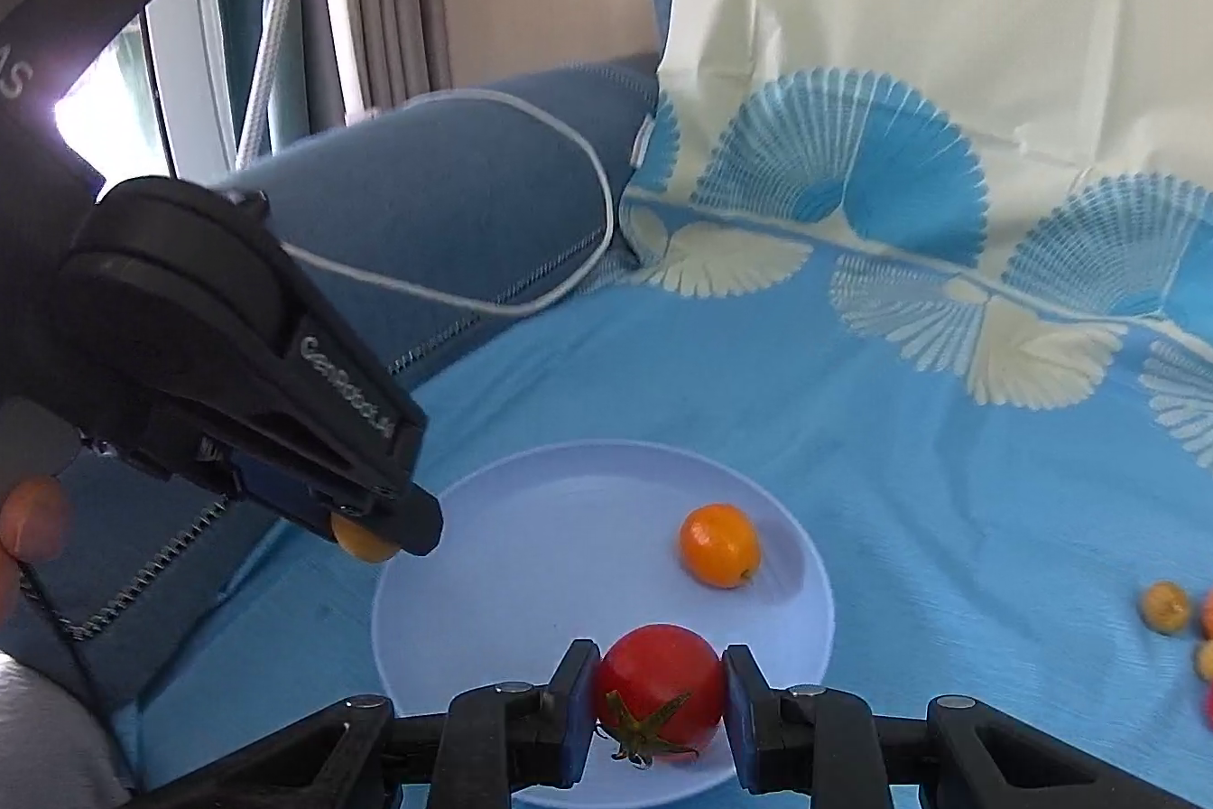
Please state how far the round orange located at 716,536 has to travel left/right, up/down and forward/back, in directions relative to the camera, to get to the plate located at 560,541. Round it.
7 centimetres left / 0 centimetres down / 2 centimetres forward

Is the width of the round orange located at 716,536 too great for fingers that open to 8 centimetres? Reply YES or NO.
NO

